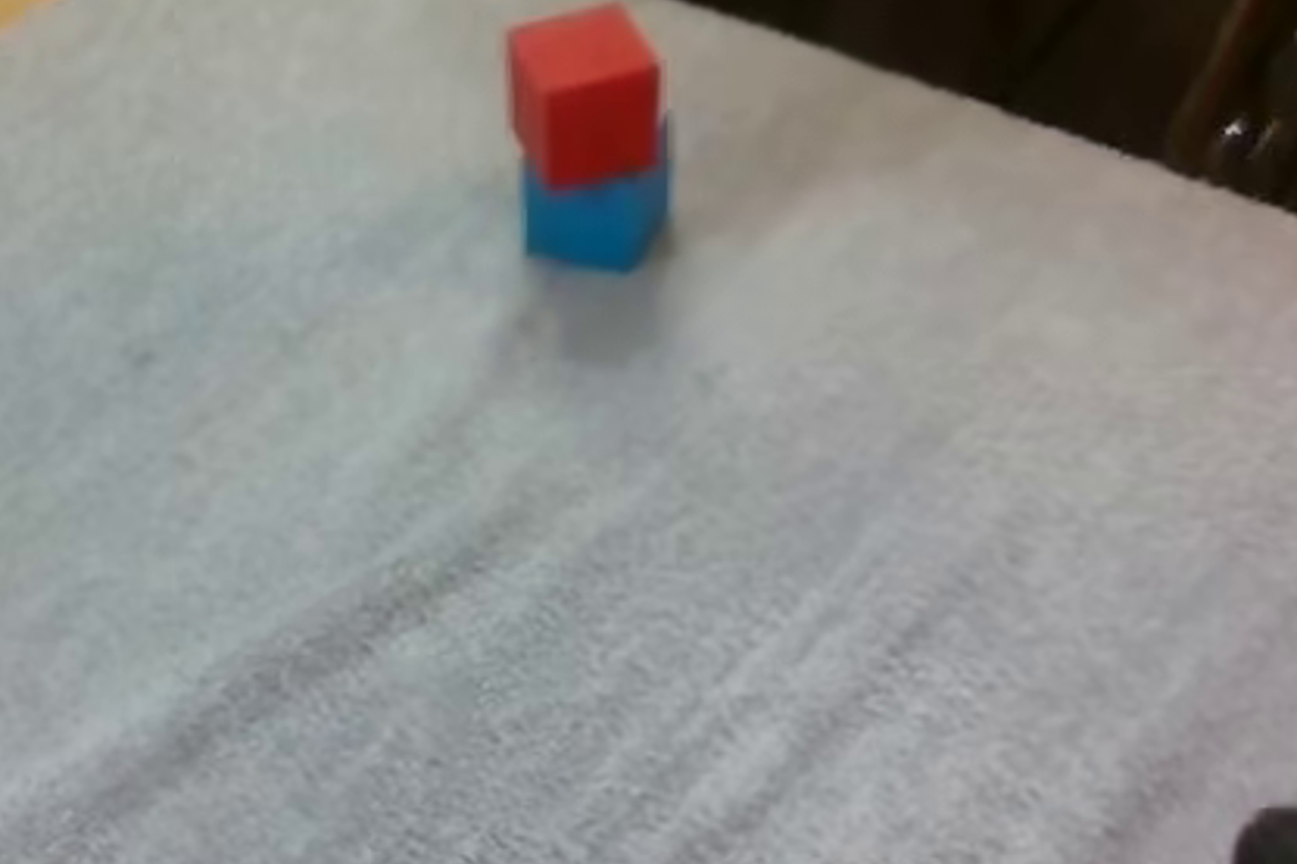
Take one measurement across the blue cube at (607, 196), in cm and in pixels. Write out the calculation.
True span ≈ 4.7 cm
Edge pixels: (525, 196), (668, 196)
Span in pixels = 668 - 525 = 143 px
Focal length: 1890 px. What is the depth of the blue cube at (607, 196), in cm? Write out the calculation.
Distance = focal length × true span / span in pixels = 1890 × 4.7 / 143 = 62.1 cm
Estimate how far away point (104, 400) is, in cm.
57.4
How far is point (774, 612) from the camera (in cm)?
50.4
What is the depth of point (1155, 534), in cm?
51.9
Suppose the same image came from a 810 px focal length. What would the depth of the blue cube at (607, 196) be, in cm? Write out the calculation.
Distance = focal length × true span / span in pixels = 810 × 4.7 / 143 = 26.6 cm
